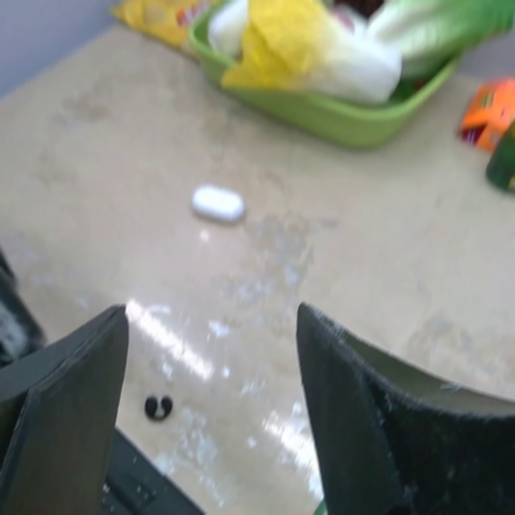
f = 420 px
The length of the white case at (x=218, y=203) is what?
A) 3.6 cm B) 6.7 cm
B
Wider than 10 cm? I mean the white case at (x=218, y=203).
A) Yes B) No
B
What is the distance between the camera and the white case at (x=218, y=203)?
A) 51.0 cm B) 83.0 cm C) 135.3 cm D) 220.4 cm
A
